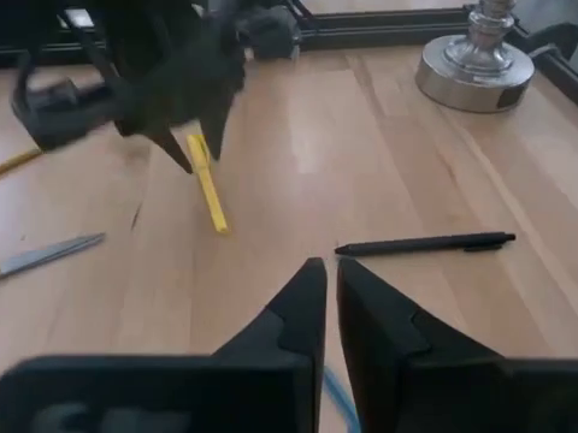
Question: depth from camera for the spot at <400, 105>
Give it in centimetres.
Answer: ~44.0cm

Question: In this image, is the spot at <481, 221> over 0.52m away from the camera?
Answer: no

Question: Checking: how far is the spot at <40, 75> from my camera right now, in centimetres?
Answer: ~48.4cm

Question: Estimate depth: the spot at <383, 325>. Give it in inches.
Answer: ~2.7in

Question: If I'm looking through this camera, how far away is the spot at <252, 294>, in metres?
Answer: ~0.278m

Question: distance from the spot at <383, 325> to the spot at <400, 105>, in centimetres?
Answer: ~41.3cm

